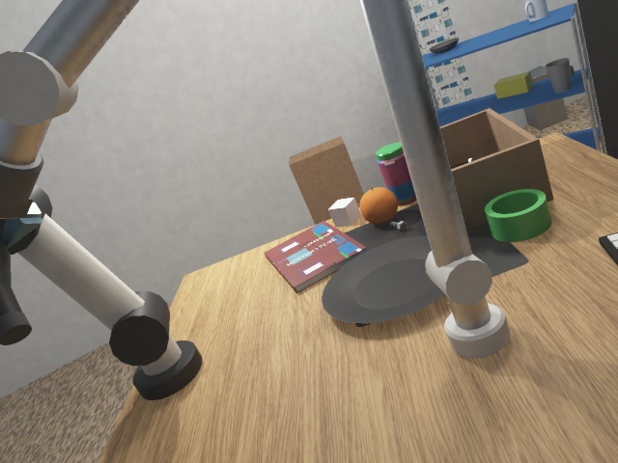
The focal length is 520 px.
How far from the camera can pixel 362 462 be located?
584mm

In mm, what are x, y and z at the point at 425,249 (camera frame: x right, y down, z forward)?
(211, 32, 939)

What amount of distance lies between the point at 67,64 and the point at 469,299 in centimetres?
49.5

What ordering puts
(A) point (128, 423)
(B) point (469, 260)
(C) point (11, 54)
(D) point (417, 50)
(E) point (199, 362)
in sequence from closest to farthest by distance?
(C) point (11, 54) < (D) point (417, 50) < (B) point (469, 260) < (A) point (128, 423) < (E) point (199, 362)

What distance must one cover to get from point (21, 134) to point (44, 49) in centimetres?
7.8

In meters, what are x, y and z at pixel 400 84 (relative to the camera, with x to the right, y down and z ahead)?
(0.096, -0.154, 0.542)

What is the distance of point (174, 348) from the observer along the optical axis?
0.886 metres

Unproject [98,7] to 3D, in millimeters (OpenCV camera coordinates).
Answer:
(-176, -189, 434)

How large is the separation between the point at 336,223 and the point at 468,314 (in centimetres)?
60.4

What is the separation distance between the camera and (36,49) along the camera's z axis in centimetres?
43.1

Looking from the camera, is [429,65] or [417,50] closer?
[417,50]

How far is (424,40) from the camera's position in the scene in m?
2.587

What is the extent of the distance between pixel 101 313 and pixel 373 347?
16.93 inches

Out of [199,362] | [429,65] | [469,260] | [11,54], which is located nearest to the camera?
[11,54]

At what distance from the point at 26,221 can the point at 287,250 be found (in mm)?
689

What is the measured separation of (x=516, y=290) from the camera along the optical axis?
74.8 centimetres

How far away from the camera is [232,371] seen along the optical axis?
33.64 inches

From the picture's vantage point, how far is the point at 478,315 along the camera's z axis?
647 millimetres

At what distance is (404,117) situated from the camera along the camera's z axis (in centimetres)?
55.8

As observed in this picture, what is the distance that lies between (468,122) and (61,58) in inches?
36.85

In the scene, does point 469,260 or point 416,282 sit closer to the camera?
point 469,260

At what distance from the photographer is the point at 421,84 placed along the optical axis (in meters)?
0.544

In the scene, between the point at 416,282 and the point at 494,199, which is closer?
the point at 416,282
